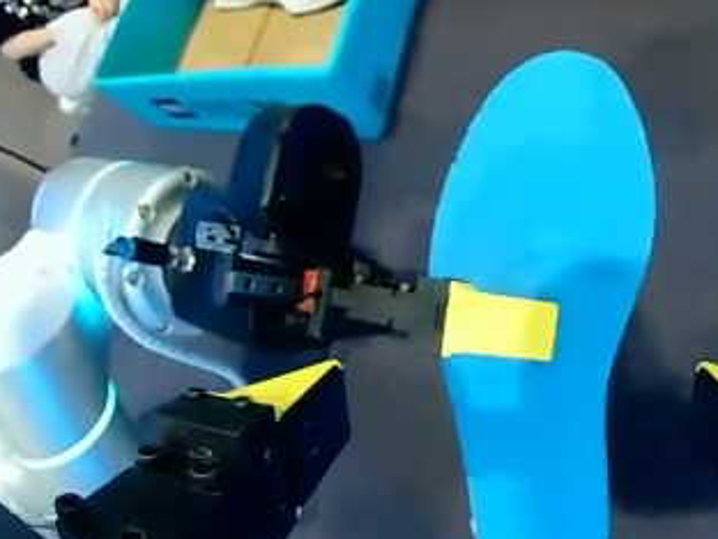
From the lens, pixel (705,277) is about 0.365 m away.
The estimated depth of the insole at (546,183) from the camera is 0.178 m.
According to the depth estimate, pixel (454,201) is 0.194 m from the camera.
